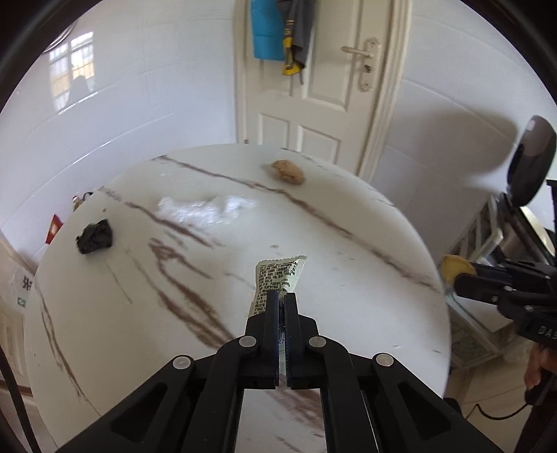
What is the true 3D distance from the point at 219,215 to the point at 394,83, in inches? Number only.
30.6

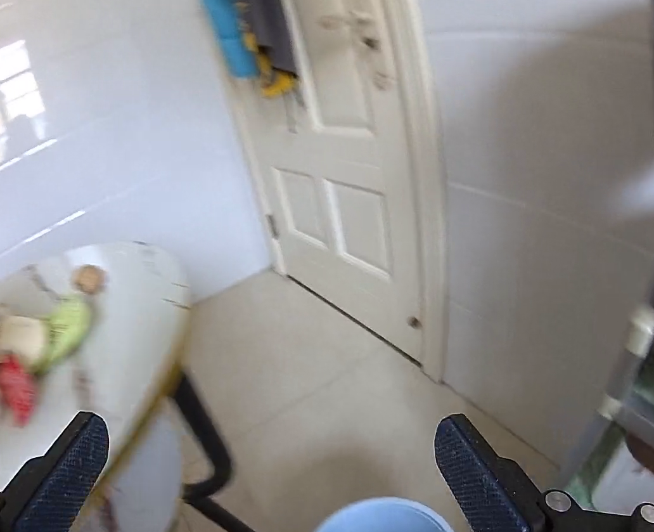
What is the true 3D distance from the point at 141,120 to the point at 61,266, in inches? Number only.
40.2

